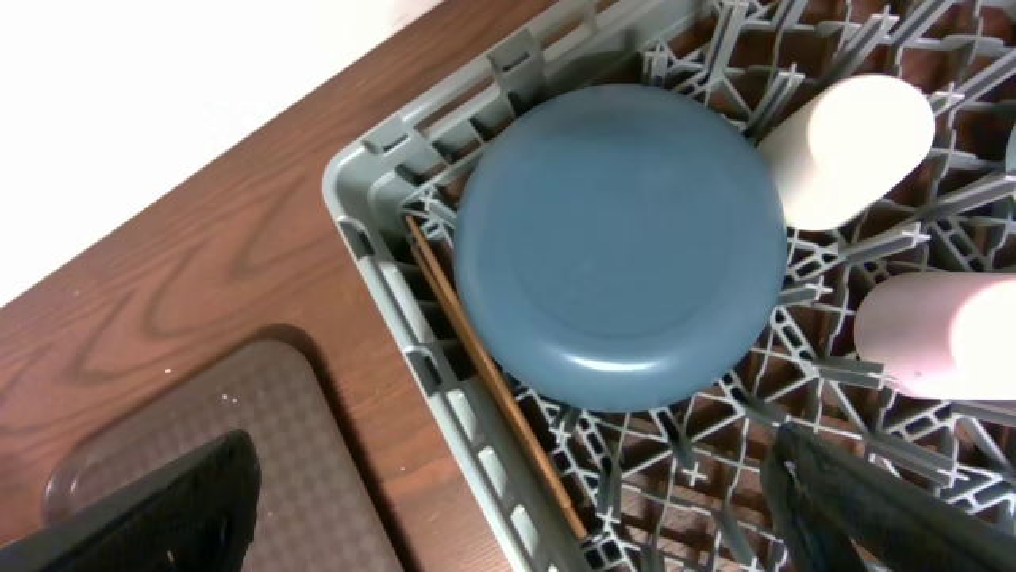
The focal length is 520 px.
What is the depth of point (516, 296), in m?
0.282
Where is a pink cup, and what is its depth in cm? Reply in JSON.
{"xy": [937, 316], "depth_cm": 25.0}
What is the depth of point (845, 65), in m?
0.317
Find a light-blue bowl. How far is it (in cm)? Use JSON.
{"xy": [623, 232], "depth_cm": 27.2}
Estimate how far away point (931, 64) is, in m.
0.340
